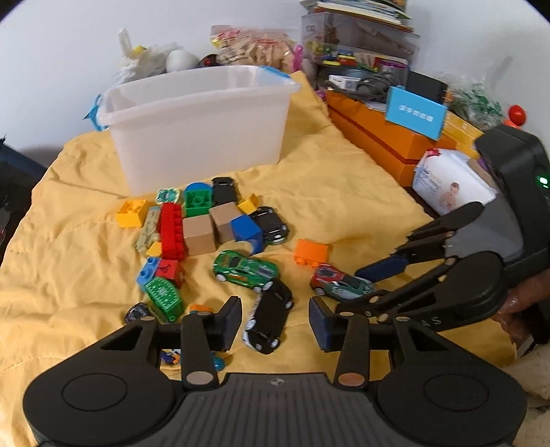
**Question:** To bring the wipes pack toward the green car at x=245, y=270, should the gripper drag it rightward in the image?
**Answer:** no

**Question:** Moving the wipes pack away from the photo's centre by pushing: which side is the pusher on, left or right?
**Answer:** left

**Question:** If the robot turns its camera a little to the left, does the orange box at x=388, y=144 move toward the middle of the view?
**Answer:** no

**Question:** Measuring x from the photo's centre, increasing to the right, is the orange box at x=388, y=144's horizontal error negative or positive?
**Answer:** positive

